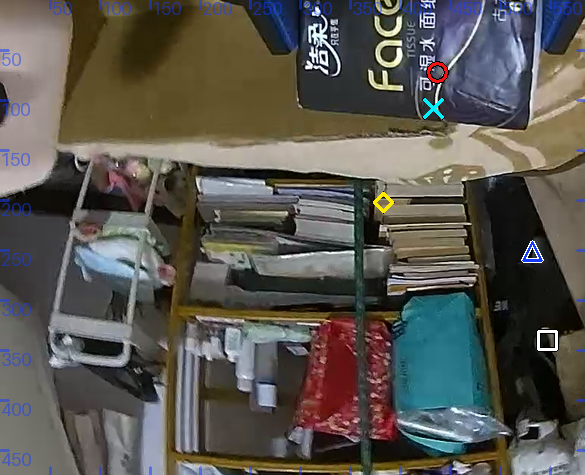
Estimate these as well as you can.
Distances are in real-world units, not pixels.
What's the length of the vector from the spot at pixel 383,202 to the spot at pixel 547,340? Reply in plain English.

Looks like 50.1 centimeters.

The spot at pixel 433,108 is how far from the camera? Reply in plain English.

I'd say 10.8 centimeters.

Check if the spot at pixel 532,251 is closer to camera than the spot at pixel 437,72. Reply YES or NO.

NO

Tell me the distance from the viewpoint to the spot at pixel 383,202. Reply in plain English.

Its depth is about 106.1 centimeters.

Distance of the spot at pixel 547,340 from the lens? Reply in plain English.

Roughly 93.5 centimeters.

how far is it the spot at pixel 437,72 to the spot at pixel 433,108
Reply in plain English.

Around 1.0 centimeters, point to point.

